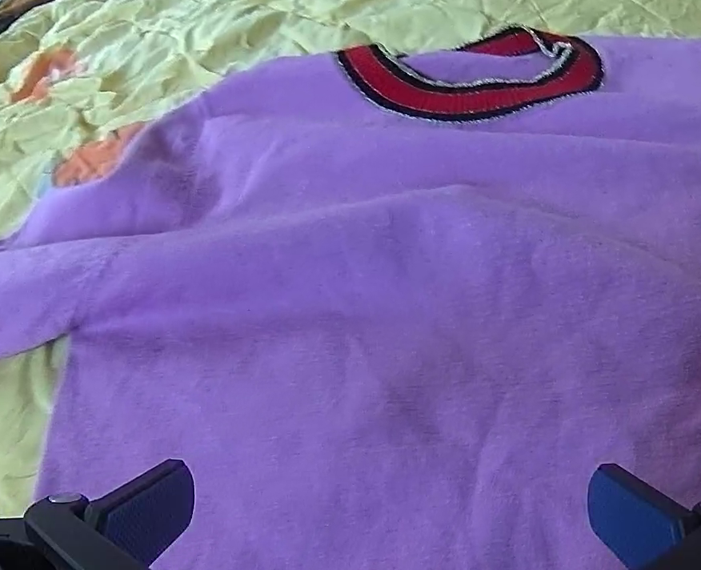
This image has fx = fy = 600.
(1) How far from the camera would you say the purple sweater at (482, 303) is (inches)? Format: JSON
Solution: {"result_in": 9.4}
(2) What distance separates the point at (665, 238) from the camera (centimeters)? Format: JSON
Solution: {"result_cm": 24.1}
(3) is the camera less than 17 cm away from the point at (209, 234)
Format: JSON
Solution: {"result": false}
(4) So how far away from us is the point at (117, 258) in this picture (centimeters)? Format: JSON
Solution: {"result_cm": 27.0}
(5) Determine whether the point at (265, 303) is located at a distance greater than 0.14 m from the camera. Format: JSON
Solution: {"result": true}
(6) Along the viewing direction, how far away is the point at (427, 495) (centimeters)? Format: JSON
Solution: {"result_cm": 19.7}
